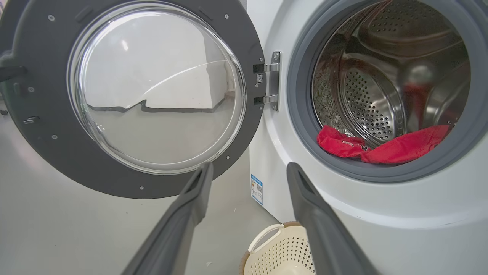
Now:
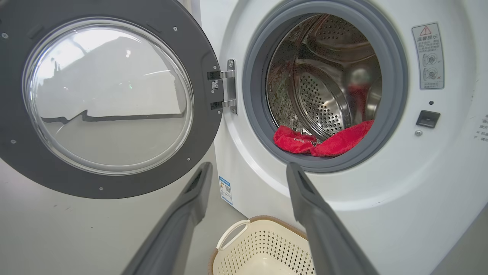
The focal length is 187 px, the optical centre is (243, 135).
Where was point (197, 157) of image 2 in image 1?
[236, 155]
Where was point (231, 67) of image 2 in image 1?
[277, 60]
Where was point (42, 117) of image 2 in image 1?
[93, 107]
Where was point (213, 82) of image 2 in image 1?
[258, 76]
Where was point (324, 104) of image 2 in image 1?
[372, 104]
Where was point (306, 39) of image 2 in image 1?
[357, 31]
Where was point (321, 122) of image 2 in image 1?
[367, 124]
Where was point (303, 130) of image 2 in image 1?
[345, 131]
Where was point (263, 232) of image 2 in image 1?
[296, 239]
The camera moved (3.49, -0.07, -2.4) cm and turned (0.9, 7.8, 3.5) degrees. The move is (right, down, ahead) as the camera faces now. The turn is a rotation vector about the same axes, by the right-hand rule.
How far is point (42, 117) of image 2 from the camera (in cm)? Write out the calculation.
Match in image 1: (93, 107)
Lens distortion: too large to triangulate
Depth ≈ 29.5 cm
